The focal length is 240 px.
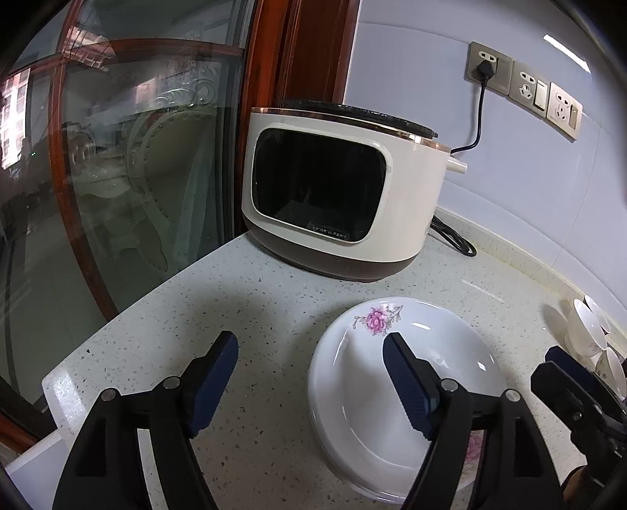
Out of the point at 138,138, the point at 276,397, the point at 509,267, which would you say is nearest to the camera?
the point at 276,397

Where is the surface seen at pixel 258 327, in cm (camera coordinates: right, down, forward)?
(-4.3, 5.0, 19.8)

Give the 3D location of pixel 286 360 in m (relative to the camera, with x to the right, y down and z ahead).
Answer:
(-0.018, 0.071, 0.178)

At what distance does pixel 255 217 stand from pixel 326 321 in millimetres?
120

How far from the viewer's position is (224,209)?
485mm

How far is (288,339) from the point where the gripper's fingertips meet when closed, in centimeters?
7.0

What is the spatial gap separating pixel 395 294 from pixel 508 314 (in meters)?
0.189

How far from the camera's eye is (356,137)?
6.12 inches

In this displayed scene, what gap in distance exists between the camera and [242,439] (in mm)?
124

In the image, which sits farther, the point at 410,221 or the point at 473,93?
the point at 473,93

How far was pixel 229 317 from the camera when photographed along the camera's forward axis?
20.2cm

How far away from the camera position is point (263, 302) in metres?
0.222

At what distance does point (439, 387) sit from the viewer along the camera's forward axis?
6.9 cm

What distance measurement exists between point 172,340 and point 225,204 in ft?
1.204

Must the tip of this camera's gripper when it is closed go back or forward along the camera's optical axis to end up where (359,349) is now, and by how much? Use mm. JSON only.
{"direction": "forward", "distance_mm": 39}

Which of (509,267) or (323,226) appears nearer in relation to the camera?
(323,226)

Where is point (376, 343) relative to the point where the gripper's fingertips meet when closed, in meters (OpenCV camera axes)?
(0.051, 0.023, 0.046)

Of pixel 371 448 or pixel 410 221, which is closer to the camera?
pixel 371 448

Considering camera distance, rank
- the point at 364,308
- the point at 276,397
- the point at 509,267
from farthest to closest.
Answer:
the point at 509,267, the point at 364,308, the point at 276,397

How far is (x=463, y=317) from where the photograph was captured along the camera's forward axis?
23.9cm

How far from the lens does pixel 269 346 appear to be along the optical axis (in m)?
0.186

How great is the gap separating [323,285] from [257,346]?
0.101 metres

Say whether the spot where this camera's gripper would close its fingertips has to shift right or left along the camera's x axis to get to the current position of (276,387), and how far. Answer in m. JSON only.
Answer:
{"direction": "left", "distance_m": 0.024}

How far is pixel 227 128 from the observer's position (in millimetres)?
376

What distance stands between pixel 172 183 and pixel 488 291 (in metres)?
0.561

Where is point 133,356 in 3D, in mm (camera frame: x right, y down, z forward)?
(-145, 72, 150)

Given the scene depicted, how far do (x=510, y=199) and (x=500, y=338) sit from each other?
0.287 metres
